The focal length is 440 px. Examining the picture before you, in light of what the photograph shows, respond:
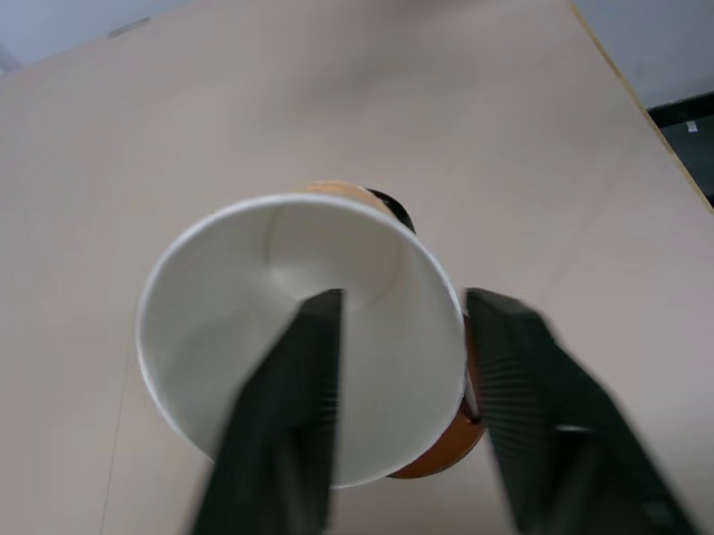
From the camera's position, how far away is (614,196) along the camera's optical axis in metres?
0.27

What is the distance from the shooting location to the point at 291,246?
0.16m

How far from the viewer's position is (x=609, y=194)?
0.27 meters

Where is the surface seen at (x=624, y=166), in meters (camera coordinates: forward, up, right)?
(0.280, 0.067, 0.170)

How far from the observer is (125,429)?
29.3 cm

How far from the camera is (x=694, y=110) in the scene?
1043 mm

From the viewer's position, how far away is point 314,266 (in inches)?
6.34

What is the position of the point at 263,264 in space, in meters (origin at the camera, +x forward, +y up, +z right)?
(0.155, 0.002, -0.033)

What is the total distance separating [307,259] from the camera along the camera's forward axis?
16.0 centimetres

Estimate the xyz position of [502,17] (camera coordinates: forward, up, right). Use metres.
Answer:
(0.367, 0.214, 0.121)

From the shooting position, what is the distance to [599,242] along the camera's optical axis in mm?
263

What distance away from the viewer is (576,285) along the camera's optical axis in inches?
10.03
